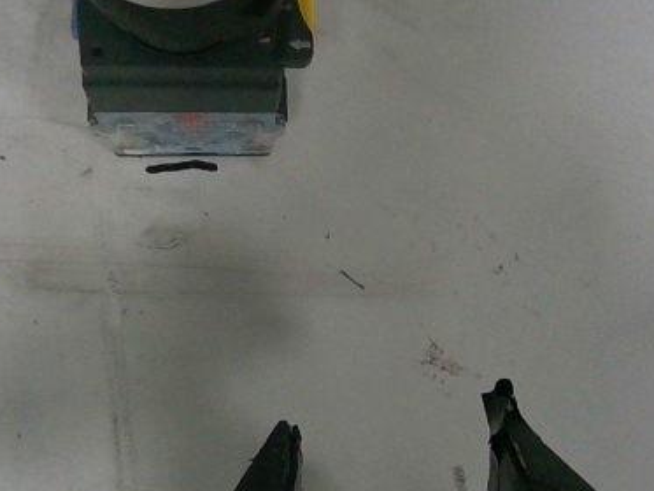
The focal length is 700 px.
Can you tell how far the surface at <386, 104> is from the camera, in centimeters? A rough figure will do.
16 cm
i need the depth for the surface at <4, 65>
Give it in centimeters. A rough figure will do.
15 cm
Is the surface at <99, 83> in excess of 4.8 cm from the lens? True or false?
true
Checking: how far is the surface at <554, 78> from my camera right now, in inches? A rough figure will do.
6 in
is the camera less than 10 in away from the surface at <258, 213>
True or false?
true
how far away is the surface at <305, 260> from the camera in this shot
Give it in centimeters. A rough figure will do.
15 cm
